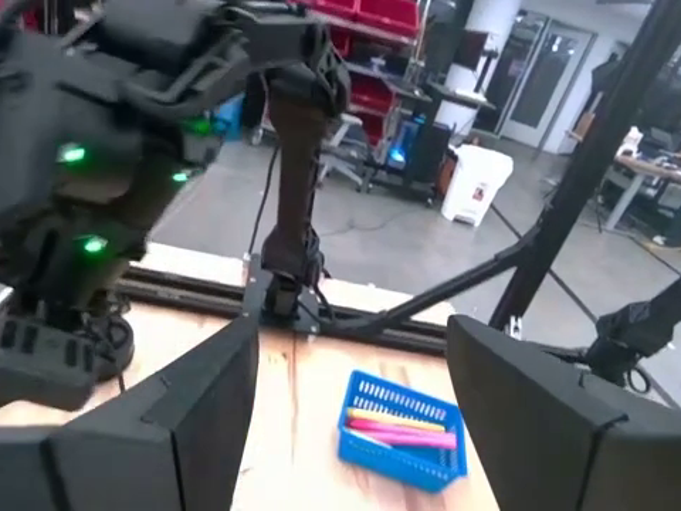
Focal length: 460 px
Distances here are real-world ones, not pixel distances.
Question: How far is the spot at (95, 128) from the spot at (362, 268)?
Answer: Approximately 265 cm.

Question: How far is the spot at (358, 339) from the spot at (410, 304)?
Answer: Approximately 11 cm.

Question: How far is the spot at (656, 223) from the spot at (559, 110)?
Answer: Approximately 158 cm.

